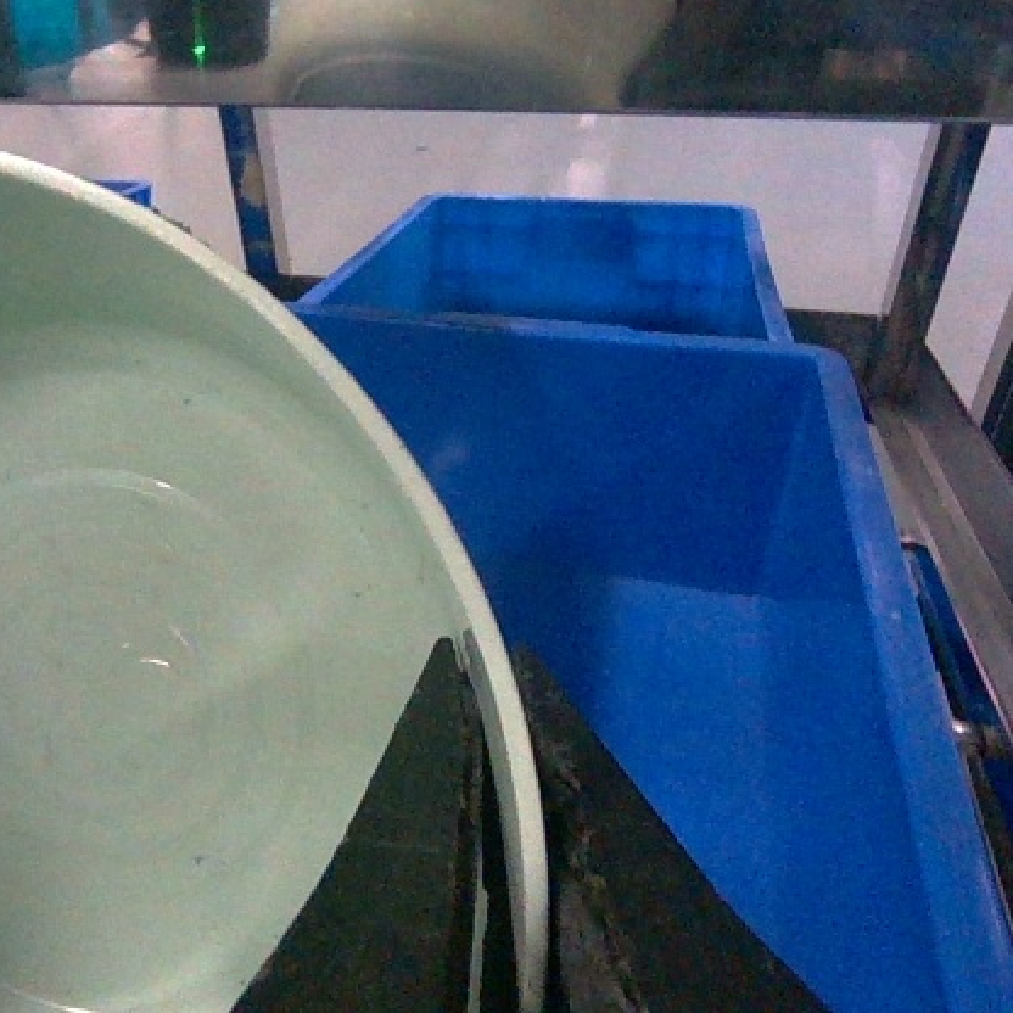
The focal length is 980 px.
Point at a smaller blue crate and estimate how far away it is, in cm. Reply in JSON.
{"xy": [631, 264], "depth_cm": 97.9}
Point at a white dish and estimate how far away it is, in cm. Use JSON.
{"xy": [30, 588], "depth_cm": 12.1}
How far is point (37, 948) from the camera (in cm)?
12.1
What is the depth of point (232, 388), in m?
0.104
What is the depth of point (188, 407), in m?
0.109
